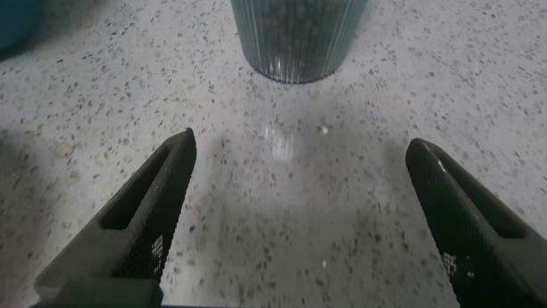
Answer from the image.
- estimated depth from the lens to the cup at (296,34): 0.14 meters
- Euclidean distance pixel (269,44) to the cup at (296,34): 0.02 meters
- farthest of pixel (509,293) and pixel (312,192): pixel (312,192)
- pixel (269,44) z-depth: 0.16 meters
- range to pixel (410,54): 0.19 meters
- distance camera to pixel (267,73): 0.18 meters
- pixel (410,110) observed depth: 0.17 meters
